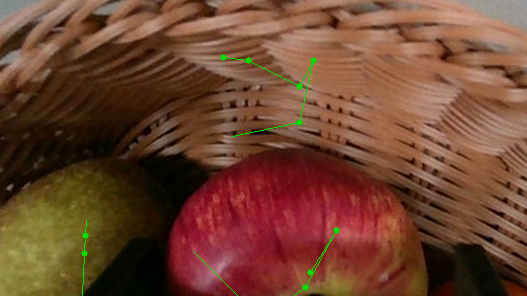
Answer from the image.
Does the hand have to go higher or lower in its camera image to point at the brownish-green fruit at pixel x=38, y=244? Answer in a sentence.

To be aimed dead at the brownish-green fruit at pixel x=38, y=244, I should move in my camera view up.

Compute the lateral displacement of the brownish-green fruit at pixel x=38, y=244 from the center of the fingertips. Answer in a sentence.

Measured left/right from the fingertips, the brownish-green fruit at pixel x=38, y=244 sits 2.6 in to the left.

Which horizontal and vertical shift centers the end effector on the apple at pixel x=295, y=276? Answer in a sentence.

To line the gripper up with the apple at pixel x=295, y=276, it should move 0.0 in to the left and 0.7 in up.

